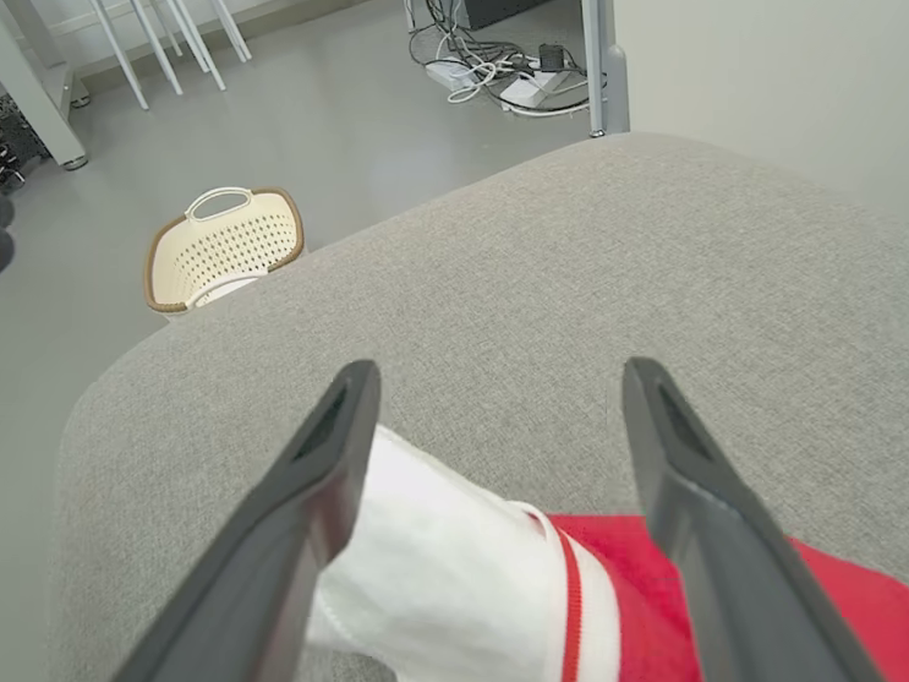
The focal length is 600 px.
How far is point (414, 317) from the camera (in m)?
0.34
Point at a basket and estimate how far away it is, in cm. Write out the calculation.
Position in the image: (226, 244)
Endpoints: (143, 281), (294, 204)
Size in the image = √((294 - 143)² + (281 - 204)²) = 169 px
Real size ≈ 25.9 cm
Distance = focal length · real size / size in the image = 600 · 25.9 / 169 = 92.0 cm
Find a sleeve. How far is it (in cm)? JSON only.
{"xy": [442, 569], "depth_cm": 14.9}
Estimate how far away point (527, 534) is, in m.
0.15
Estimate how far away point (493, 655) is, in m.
0.15
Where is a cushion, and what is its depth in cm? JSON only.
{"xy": [746, 322], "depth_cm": 28.1}
